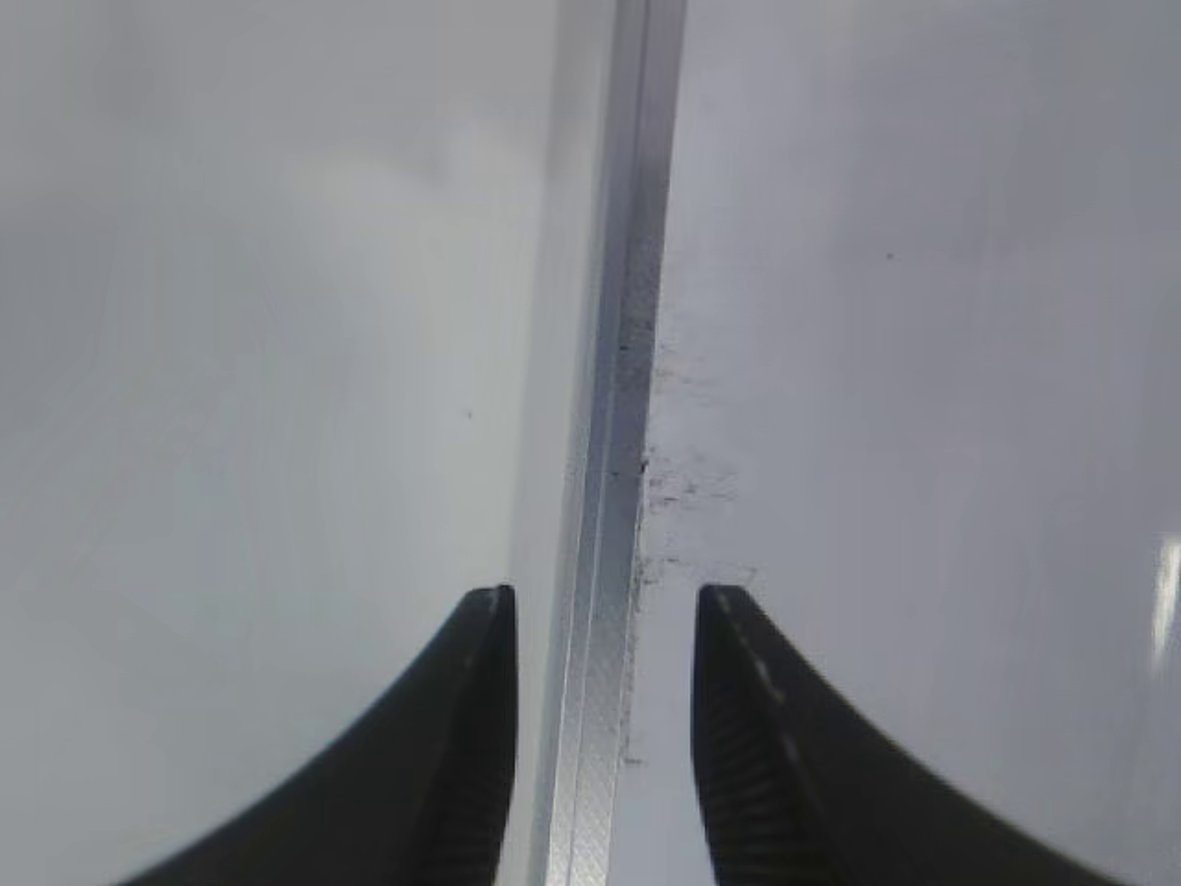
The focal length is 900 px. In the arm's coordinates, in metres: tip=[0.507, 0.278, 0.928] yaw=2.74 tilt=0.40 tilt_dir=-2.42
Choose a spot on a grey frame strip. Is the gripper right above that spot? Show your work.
Grey frame strip: pixel (576, 803)
Spot straight below the gripper: (520, 541)
Offset right in the picture ≈ 0.015 m
Offset up in the picture ≈ -0.068 m
Picture right, in the arm's axes = (cos(yaw), sin(yaw)) = (cos(2.74), sin(2.74)) = (-0.920, 0.391)
Picture up, in the arm's axes = (-sin(yaw), cos(yaw)) = (-0.391, -0.920)
Move = offset right · picture right + offset up · picture up = 0.015 · (-0.920, 0.391) + (-0.068) · (-0.391, -0.920) = (0.013, 0.068) m
Goal = tip + move = (0.507, 0.278) + (0.013, 0.068) = (0.520, 0.346) m
Length of the move = √(0.013² + 0.068²) = 0.069 m
Lined up (within 0.02 m)? 0.069 ≥ 0.02, so no
